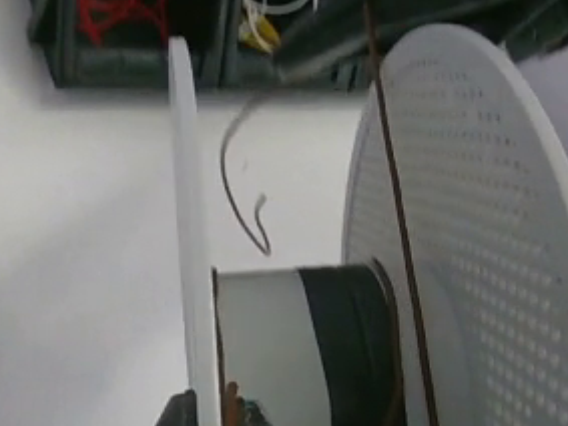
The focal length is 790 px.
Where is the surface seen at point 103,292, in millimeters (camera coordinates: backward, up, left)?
(-481, -49, 112)

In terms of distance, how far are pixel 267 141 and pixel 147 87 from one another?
0.334 feet

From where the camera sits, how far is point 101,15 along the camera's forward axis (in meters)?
0.580

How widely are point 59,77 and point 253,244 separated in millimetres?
170

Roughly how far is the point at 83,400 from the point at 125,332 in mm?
53

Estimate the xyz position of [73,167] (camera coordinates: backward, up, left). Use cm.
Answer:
(-51.6, 2.9, 13.8)

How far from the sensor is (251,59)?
588mm

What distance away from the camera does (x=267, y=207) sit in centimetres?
58.2

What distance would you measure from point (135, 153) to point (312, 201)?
0.461ft

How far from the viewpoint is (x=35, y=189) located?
1.620 ft

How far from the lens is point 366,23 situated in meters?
0.268

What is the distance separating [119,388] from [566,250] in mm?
345

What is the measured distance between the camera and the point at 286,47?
28.7cm

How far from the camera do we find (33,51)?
547 mm

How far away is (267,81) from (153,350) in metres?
0.236

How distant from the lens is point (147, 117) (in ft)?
1.862

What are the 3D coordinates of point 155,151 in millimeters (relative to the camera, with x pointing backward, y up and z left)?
(-557, 42, 90)

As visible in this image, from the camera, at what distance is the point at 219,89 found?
589mm
